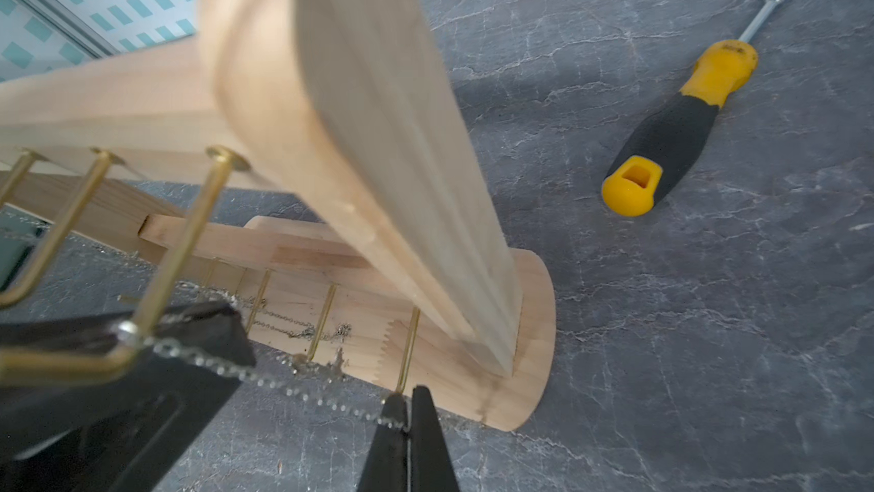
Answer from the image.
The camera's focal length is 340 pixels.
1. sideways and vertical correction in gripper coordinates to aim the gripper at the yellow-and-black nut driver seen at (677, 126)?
right: 14.1 cm, up: 5.1 cm
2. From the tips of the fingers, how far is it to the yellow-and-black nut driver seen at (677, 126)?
roughly 19.3 cm
